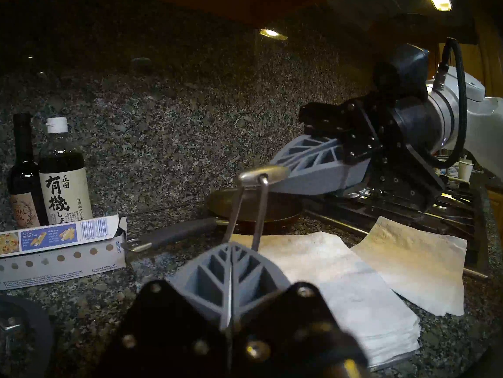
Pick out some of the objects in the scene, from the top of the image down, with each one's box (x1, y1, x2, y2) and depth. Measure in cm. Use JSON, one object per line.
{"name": "soy sauce bottle", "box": [38, 117, 93, 225], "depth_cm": 27.1}
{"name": "frying pan", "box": [126, 188, 303, 252], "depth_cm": 46.2}
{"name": "white paper towel", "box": [258, 232, 420, 365], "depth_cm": 16.6}

